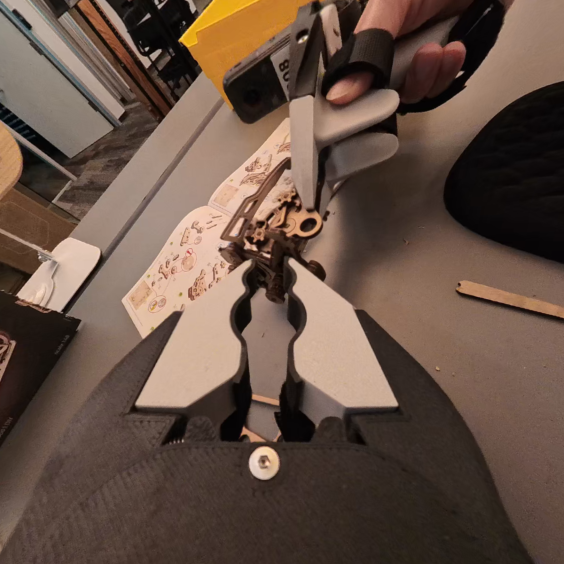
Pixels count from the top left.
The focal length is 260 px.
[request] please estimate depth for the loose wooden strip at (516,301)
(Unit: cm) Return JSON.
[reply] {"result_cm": 14.2}
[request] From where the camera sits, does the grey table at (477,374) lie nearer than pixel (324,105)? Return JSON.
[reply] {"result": true}
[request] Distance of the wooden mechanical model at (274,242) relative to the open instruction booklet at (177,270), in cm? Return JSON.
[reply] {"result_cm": 16.7}
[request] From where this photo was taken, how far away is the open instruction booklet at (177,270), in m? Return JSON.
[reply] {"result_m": 0.268}
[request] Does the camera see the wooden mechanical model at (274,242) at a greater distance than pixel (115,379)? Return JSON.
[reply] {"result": true}
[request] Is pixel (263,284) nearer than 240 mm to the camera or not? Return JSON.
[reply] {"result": true}
